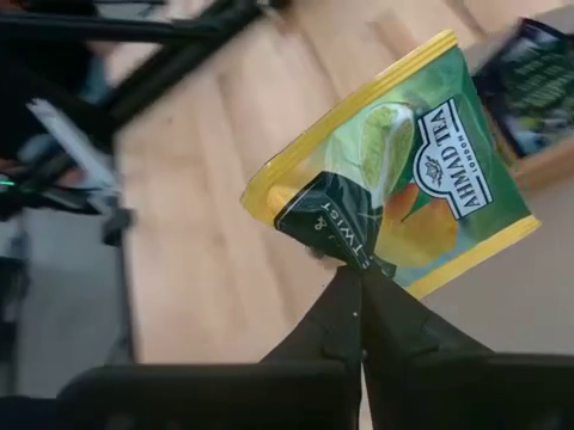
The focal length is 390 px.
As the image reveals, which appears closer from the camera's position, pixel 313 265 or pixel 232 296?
pixel 313 265

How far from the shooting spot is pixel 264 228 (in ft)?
1.35

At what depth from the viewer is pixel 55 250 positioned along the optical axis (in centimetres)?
218.1

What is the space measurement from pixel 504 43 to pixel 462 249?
219 mm

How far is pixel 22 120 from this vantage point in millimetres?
647

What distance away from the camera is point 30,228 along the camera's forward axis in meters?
2.40

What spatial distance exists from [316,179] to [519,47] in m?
0.23

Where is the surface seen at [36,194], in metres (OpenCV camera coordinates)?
(-0.423, -0.035, 0.692)

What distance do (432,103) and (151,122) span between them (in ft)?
1.79

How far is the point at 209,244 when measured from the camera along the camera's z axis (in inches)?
17.61

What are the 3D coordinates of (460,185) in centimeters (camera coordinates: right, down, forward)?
(5.1, -0.9, 10.9)

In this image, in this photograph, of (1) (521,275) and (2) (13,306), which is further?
(2) (13,306)

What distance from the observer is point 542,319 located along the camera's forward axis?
0.25 metres

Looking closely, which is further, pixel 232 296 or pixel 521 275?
pixel 232 296

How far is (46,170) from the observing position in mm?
675

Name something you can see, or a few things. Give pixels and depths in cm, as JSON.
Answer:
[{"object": "yellow-green tea sachet", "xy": [402, 161], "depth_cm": 10.6}]

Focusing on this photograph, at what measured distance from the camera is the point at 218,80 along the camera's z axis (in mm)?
532

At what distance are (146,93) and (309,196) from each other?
0.56 metres
